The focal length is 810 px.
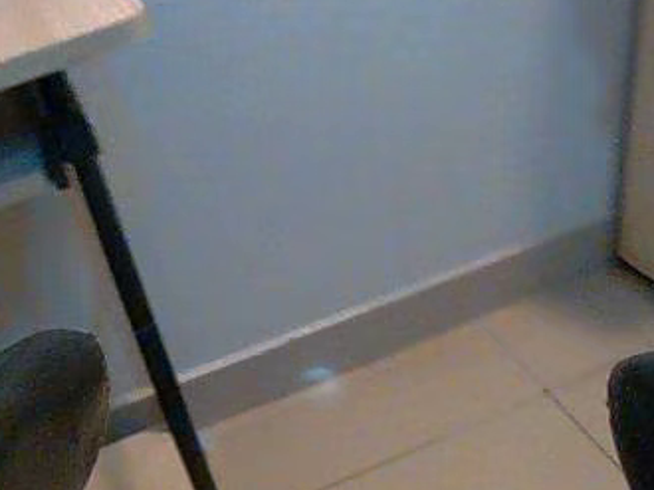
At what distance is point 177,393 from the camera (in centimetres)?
61.9

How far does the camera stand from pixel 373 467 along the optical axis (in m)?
0.987

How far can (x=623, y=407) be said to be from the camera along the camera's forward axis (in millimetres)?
98

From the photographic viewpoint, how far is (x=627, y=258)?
1.144m

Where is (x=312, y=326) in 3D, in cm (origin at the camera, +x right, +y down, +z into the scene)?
(-2.1, 11.5, 111.4)

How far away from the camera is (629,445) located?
0.096 meters

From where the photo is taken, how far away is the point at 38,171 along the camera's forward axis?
18.11 inches

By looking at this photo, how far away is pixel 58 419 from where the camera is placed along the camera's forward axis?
0.267ft

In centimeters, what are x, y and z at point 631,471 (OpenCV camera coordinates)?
(3.7, 2.7, 9.6)

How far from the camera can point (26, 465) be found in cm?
7.2

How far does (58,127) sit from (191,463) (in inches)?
13.55

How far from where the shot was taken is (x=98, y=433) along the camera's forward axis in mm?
98

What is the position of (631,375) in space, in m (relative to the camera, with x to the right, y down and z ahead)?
(0.037, 0.016, 0.097)
